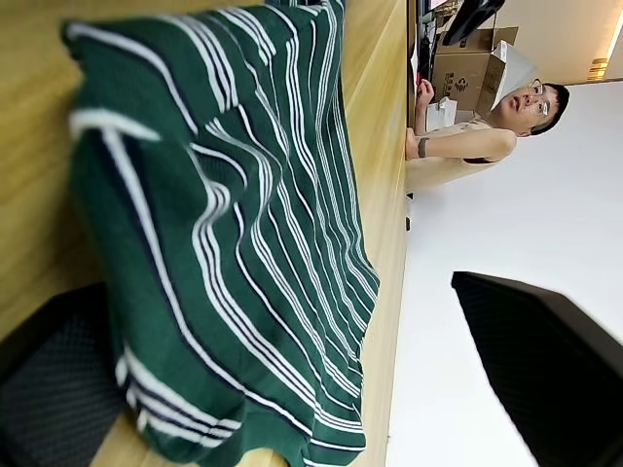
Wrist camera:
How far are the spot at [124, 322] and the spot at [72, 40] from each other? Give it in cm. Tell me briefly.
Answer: Looks like 6.5 centimeters.
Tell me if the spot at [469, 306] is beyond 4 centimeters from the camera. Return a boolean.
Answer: true
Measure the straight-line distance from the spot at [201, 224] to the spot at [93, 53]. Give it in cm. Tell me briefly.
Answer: About 4.6 centimeters.
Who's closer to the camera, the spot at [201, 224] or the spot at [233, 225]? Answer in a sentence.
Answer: The spot at [201, 224] is closest.
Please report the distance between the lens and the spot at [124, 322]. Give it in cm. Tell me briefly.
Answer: Around 6.4 centimeters.
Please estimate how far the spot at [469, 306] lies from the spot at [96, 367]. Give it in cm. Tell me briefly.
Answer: Approximately 9.4 centimeters.
